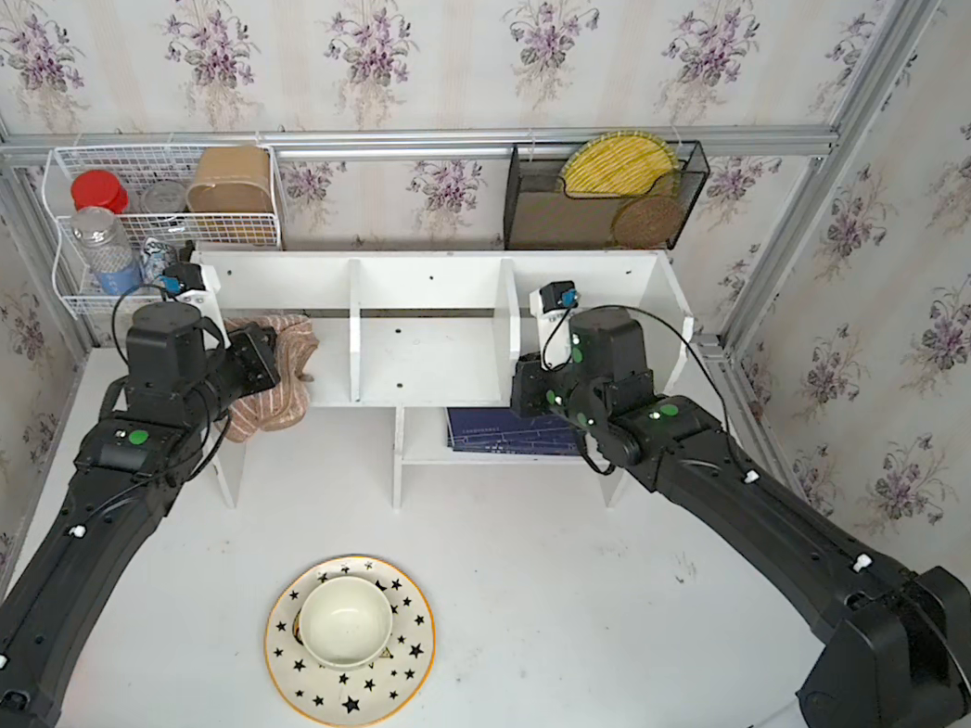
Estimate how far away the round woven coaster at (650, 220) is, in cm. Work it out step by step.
Opposite edges: (616, 220), (684, 220)
Real size ≈ 10.0 cm
Size in pixels = 684 − 616 = 68 px
Focal length ≈ 680 px
Distance from the camera = focal length × real size ÷ size in pixels = 680 × 10.0 ÷ 68 = 100.0 cm
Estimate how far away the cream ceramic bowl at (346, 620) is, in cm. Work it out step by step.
Opposite edges: (300, 620), (392, 620)
Real size ≈ 11.9 cm
Size in pixels = 392 − 300 = 92 px
Distance from the camera = focal length × real size ÷ size in pixels = 680 × 11.9 ÷ 92 = 88.0 cm
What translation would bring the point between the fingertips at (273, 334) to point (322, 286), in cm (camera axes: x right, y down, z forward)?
4.7, -7.2, 9.6
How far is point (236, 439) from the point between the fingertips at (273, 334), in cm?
12.9
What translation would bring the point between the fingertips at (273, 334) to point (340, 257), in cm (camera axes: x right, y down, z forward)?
7.4, -9.9, 5.3
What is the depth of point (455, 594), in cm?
92.0
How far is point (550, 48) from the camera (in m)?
0.90
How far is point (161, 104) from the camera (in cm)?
94.8
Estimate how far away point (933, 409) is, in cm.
87.0
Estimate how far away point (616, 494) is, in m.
0.99
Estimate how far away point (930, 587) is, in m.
0.44
